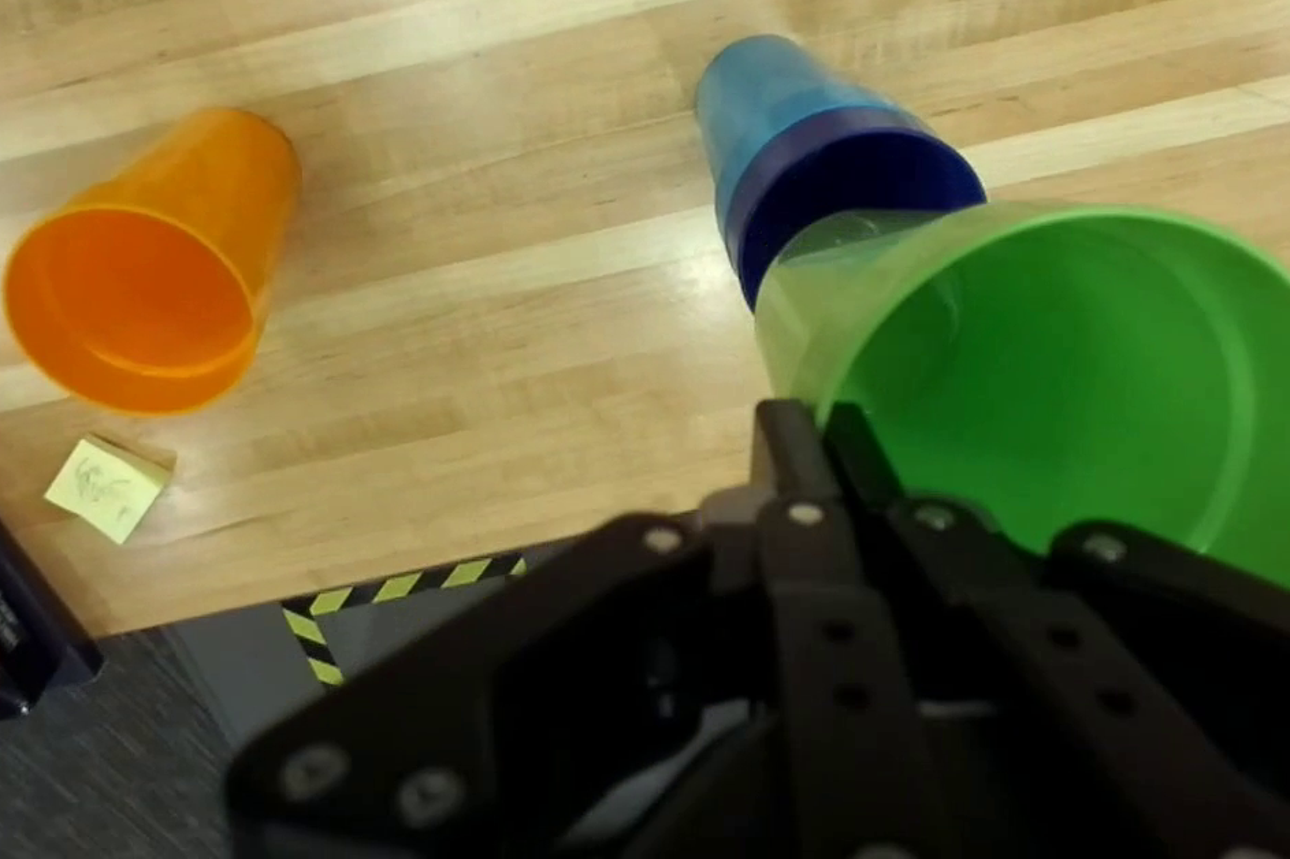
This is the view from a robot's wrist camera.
Tell me if the sticky note is wider than 0.1 m.
Options: Yes | No
No
Where along the depth axis is the sticky note, counting from the camera?
Options: 0.321 m | 0.566 m
0.566 m
